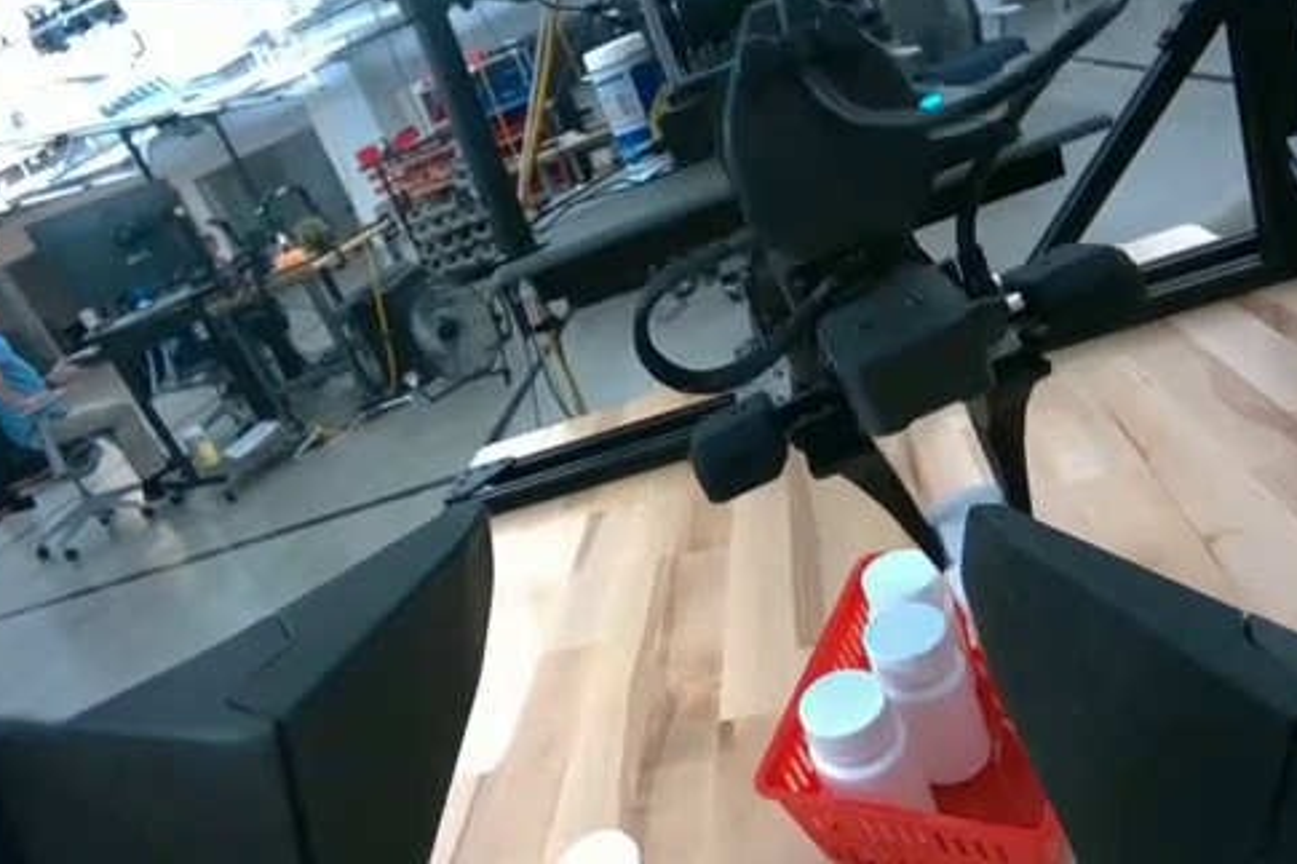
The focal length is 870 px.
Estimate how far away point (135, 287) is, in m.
3.642
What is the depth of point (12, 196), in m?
4.522
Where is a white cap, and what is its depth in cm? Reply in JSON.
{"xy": [849, 720], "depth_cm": 33.3}
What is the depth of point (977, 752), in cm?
37.2
